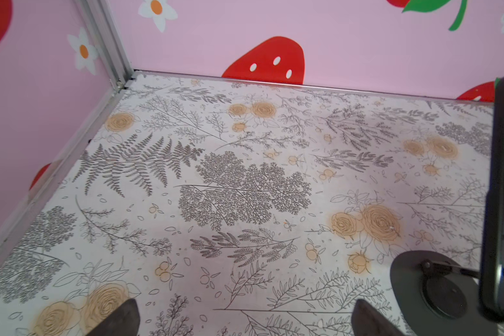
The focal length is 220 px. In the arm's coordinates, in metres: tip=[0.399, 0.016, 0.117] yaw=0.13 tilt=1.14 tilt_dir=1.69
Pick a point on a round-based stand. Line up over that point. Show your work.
Round-based stand: at (438, 301)
Where the gripper would land: (246, 334)
Error right in the image ≈ 0.164 m
Error up in the image ≈ 0.020 m
Image right, in the arm's axes = (cos(yaw), sin(yaw)) = (cos(0.13), sin(0.13)) = (0.992, 0.130)
Image up, in the arm's axes = (-sin(yaw), cos(yaw)) = (-0.130, 0.992)
Move = error right · image right + error up · image up = 0.164 · (0.992, 0.130) + 0.020 · (-0.130, 0.992) = (0.160, 0.041) m
Goal = tip + move = (0.399, 0.016) + (0.160, 0.041) = (0.559, 0.057) m
Length of the move = √(0.160² + 0.041²) = 0.165 m
Lined up before the move (within 0.02 m)? 0.165 ≥ 0.02, so no
